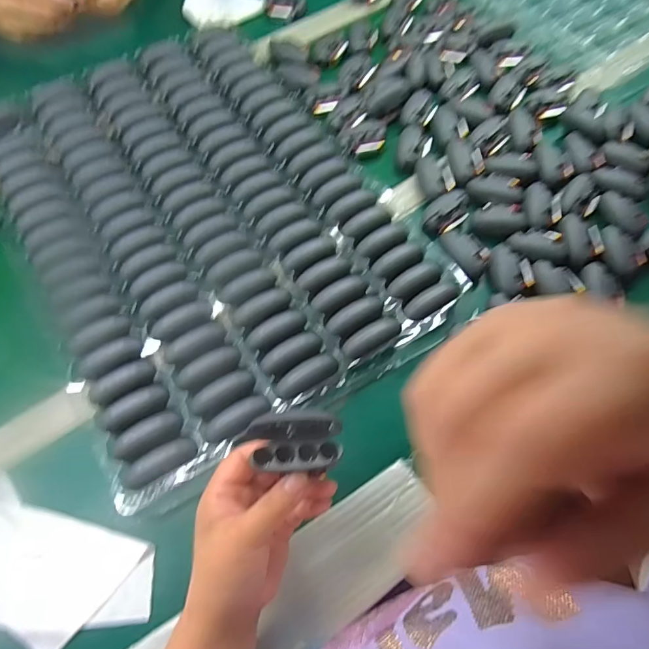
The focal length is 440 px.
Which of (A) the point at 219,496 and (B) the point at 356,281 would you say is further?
(B) the point at 356,281

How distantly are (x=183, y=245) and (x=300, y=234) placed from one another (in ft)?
0.432

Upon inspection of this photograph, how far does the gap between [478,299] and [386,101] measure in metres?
0.302

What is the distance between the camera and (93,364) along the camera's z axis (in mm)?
450

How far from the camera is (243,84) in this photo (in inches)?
25.12

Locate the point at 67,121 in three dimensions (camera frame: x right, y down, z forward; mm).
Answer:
(-319, -251, 620)

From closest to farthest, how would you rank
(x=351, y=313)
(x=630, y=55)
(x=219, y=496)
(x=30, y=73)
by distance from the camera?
(x=219, y=496) → (x=351, y=313) → (x=630, y=55) → (x=30, y=73)

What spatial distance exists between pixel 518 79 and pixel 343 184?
295mm

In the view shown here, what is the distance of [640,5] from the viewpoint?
65.8 cm

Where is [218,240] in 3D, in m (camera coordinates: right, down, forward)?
(-0.115, -0.090, 0.520)

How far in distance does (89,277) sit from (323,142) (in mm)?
317

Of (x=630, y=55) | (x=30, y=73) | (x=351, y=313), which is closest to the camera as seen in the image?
(x=351, y=313)

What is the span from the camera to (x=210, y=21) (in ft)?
2.368

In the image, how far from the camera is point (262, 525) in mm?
301

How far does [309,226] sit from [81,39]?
569mm

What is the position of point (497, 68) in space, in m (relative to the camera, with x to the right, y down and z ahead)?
(0.248, -0.355, 0.635)

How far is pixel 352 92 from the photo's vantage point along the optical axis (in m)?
0.623

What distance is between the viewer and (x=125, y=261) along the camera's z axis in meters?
0.515

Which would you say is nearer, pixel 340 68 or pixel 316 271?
pixel 316 271

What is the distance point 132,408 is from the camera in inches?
16.85

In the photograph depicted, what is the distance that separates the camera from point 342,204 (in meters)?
0.525

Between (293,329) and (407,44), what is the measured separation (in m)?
0.479

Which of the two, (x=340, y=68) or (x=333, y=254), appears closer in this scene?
(x=333, y=254)
